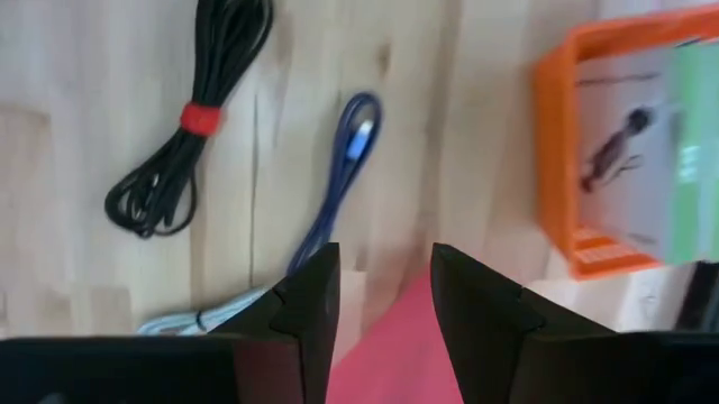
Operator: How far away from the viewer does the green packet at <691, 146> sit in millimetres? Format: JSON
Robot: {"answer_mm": 178}
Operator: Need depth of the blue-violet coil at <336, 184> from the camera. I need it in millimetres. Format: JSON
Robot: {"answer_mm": 252}
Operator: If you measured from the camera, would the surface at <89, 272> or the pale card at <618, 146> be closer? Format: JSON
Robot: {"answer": "pale card at <618, 146>"}
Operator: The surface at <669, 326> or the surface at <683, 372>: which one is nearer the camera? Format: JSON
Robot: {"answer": "surface at <683, 372>"}
